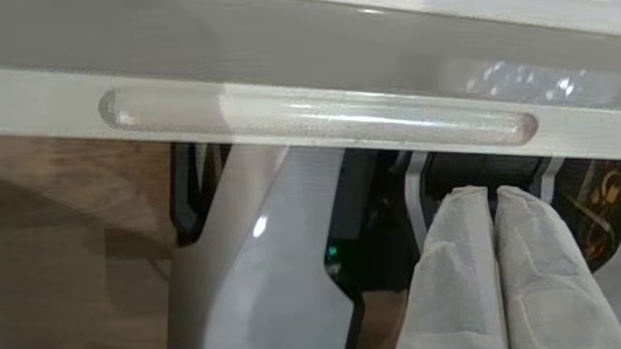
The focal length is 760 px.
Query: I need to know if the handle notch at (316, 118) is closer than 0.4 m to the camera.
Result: yes
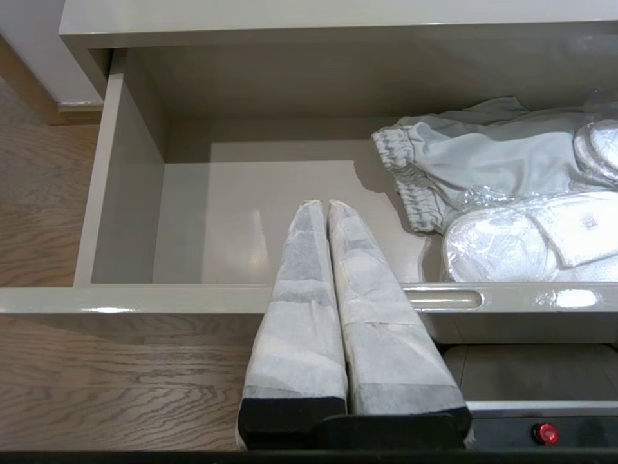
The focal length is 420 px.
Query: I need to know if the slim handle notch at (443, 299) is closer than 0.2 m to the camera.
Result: no
